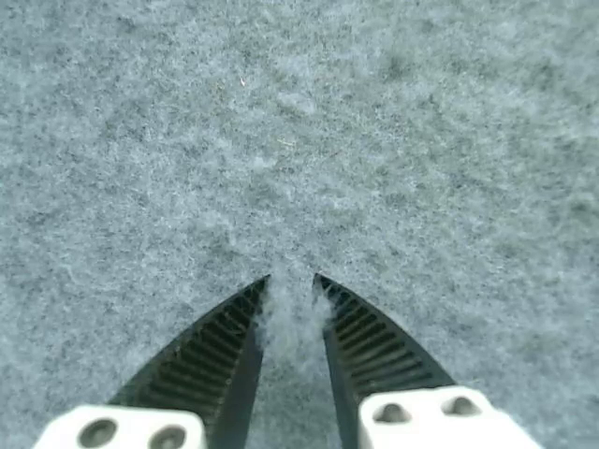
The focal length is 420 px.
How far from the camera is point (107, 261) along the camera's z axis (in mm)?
142

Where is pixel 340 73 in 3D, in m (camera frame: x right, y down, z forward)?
(0.013, -0.049, 0.138)

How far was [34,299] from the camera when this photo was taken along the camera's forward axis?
144 millimetres

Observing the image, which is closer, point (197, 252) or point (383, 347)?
point (383, 347)

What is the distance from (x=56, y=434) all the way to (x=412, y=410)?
0.06 m

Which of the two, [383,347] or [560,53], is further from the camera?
[560,53]

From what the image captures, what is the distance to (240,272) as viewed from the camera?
0.448ft

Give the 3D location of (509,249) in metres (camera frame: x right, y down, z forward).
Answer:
(0.064, 0.008, 0.128)

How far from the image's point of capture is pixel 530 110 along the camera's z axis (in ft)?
0.43

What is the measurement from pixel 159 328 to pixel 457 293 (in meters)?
0.10

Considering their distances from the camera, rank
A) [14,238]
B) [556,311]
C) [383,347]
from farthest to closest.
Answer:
[14,238] → [556,311] → [383,347]

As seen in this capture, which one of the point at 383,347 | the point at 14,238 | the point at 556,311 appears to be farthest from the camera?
the point at 14,238

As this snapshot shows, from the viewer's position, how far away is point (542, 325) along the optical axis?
126 mm

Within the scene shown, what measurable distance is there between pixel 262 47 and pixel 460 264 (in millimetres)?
95

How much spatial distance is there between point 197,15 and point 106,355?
11.8 cm

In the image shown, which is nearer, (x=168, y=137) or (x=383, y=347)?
(x=383, y=347)

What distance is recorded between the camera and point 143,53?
14.6 cm

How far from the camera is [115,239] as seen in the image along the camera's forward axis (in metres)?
0.14

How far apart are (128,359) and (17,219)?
0.205ft

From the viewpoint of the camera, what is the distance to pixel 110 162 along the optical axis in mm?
144

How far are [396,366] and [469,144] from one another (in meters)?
0.07

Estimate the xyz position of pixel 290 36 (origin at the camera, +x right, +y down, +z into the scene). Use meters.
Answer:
(-0.003, -0.062, 0.140)

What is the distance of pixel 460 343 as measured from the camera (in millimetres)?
128
